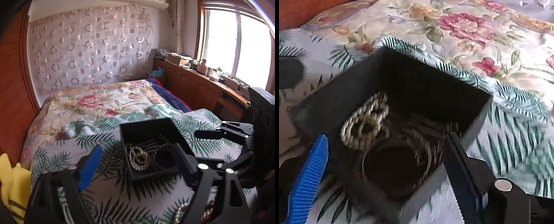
<question>please estimate depth for the spot at [417, 29]
In cm, please.</question>
<answer>94.1</answer>
<question>The spot at [361, 82] and the spot at [473, 67]: which is further from the camera?</question>
<answer>spot at [473, 67]</answer>
<question>Depth to the box at [394, 84], please. In cm, please.</question>
<answer>25.5</answer>
<question>Can you measure the spot at [361, 82] to the box at [394, 84]? In cm, please.</question>
<answer>3.6</answer>
<question>Which lies at a shorter distance from the camera: the spot at [547, 126] or the spot at [543, 175]?</question>
<answer>spot at [543, 175]</answer>
<question>How far off is the spot at [449, 102] from the spot at [543, 175]? In cm, please.</question>
<answer>12.1</answer>
<question>Depth reading at the spot at [404, 140]? In cm, please.</question>
<answer>22.8</answer>
